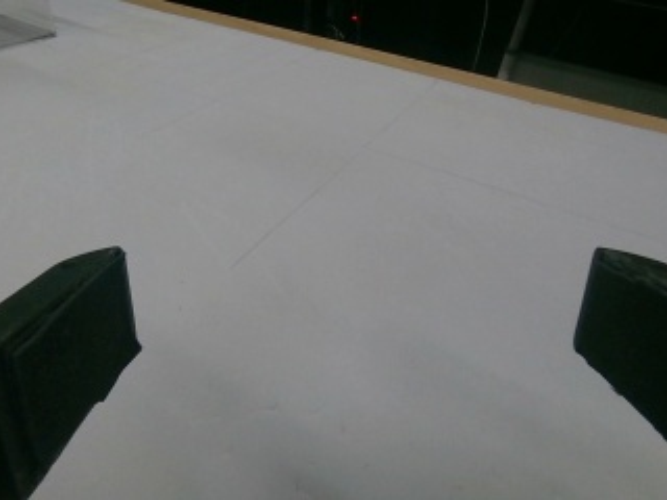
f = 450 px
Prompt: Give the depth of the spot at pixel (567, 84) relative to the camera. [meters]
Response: approx. 1.399 meters

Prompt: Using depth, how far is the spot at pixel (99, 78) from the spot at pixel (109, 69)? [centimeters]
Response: approx. 2.0 centimeters

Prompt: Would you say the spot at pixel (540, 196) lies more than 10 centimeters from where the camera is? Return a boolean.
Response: true

